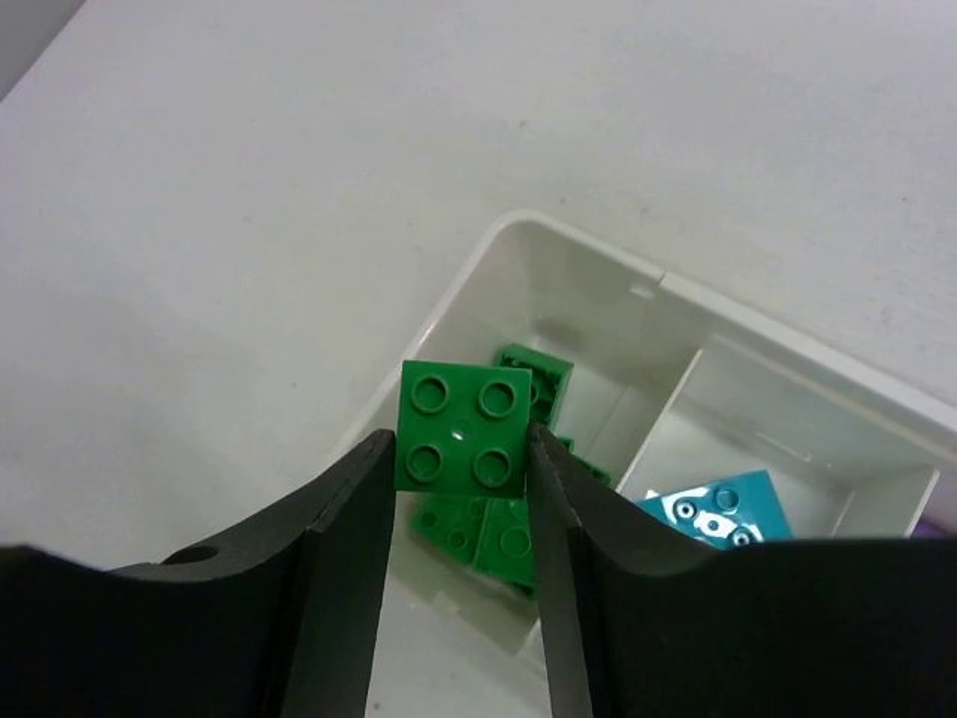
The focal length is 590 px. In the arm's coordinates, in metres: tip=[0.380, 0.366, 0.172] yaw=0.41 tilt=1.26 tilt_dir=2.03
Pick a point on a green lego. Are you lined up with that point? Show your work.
Green lego: at (464, 415)
Where the gripper would land if it went straight down: (460, 439)
Gap right in the picture ≈ 0.003 m
Gap up in the picture ≈ 0.003 m
Picture right, in the arm's axes = (cos(yaw), sin(yaw)) = (cos(0.41), sin(0.41)) = (0.917, 0.399)
Picture up, in the arm's axes = (-sin(yaw), cos(yaw)) = (-0.399, 0.917)
Move = gap right × picture right + gap up × picture up = 0.003 × (0.917, 0.399) + 0.003 × (-0.399, 0.917) = (0.002, 0.004) m
Target = tip + move = (0.380, 0.366) + (0.002, 0.004) = (0.382, 0.370) m
Length of the move = √(0.002² + 0.004²) = 0.004 m
Lined up (within 0.02 m)? 0.004 < 0.02, so yes
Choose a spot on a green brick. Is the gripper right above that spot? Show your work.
Green brick: at (446, 519)
Where the gripper would land if it went straight down: (460, 439)
Gap right in the picture ≈ -0.030 m
Gap up in the picture ≈ -0.003 m
Picture right, in the arm's axes = (cos(yaw), sin(yaw)) = (cos(0.41), sin(0.41)) = (0.917, 0.399)
Picture up, in the arm's axes = (-sin(yaw), cos(yaw)) = (-0.399, 0.917)
Move = gap right × picture right + gap up × picture up = -0.030 × (0.917, 0.399) + (-0.003) × (-0.399, 0.917) = (-0.026, -0.015) m
Target = tip + move = (0.380, 0.366) + (-0.026, -0.015) = (0.354, 0.351) m
Length of the move = √((-0.026)² + (-0.015)²) = 0.030 m
Lined up (within 0.02 m)? 0.030 ≥ 0.02, so no
